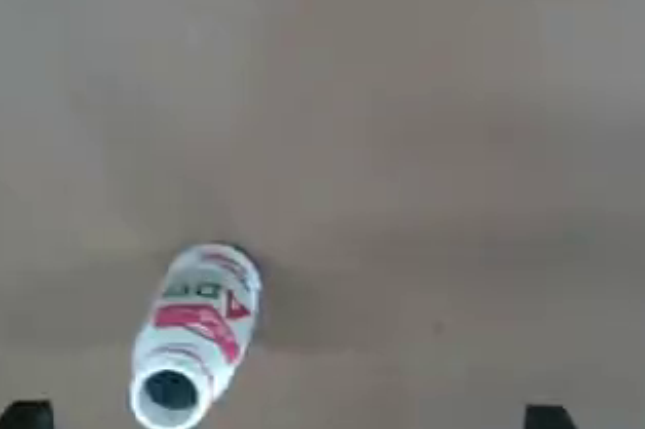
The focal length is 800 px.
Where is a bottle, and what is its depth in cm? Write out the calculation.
Location: (200, 333)
Endpoints: (147, 317), (242, 361)
Size in the image = √((242 - 147)² + (361 - 317)²) = 105 px
Physical size ≈ 5.8 cm
Distance = focal length × physical size / size in the image = 800 × 5.8 / 105 = 44.2 cm
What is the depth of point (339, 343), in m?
0.585
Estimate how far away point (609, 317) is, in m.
0.589
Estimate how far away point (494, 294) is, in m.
0.584
